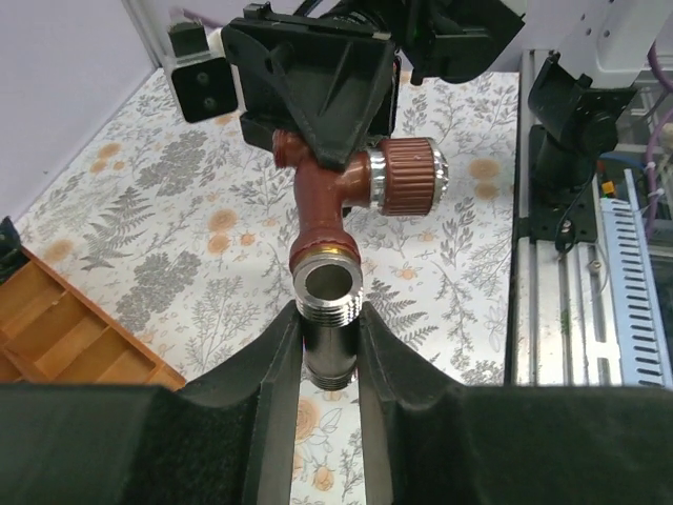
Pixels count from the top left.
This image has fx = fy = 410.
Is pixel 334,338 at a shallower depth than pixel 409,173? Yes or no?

Yes.

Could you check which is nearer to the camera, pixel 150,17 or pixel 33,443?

pixel 33,443

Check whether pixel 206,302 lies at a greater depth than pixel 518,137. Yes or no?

No.

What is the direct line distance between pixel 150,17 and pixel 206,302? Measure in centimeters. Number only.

67.0

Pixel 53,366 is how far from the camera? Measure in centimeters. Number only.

44.6

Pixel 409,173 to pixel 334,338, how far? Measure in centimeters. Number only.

8.8

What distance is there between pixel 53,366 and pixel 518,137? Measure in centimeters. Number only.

65.0

